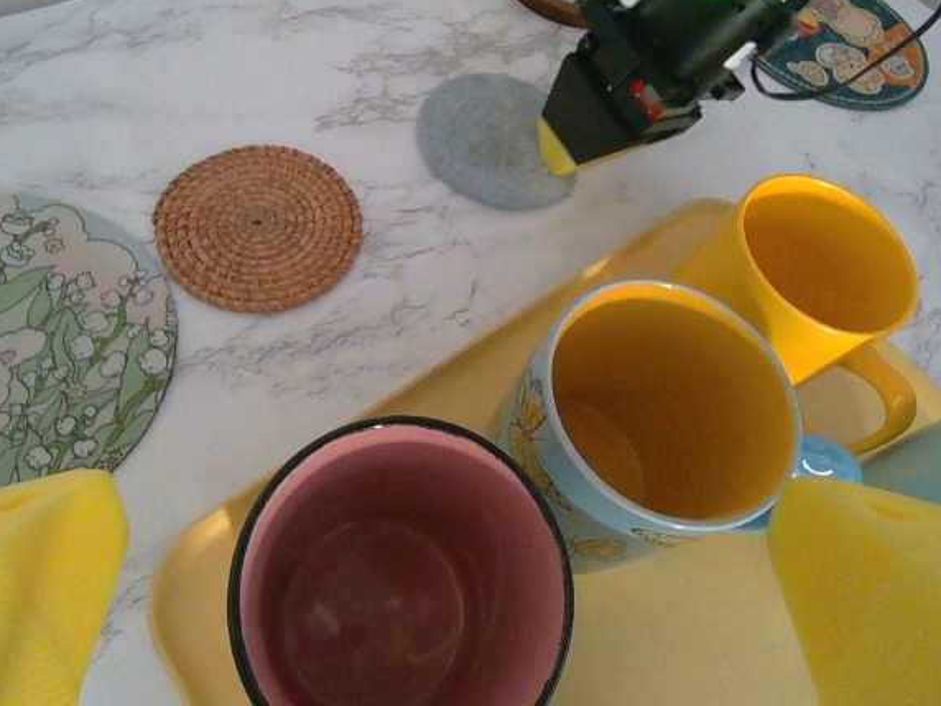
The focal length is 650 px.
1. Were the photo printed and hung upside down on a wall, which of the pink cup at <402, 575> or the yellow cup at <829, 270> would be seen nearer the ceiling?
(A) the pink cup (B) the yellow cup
(A)
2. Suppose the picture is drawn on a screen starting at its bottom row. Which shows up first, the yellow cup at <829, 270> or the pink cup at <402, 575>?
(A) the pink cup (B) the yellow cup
(A)
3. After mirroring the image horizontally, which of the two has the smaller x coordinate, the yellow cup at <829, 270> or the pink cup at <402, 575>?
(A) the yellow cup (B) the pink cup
(A)
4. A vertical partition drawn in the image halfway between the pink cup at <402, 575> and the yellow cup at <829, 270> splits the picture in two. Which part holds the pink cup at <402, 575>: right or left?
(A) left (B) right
(A)
